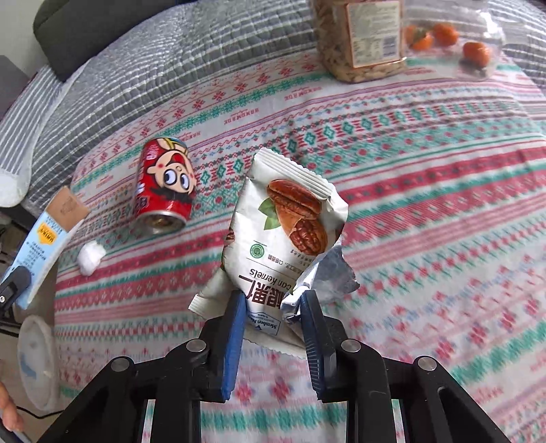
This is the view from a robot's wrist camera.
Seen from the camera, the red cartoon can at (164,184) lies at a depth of 19.5 centimeters.
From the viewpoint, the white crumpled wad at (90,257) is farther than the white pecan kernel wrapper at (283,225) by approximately 12.7 centimeters.
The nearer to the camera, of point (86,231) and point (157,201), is point (157,201).
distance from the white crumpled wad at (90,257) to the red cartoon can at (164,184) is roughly 15.4 centimeters
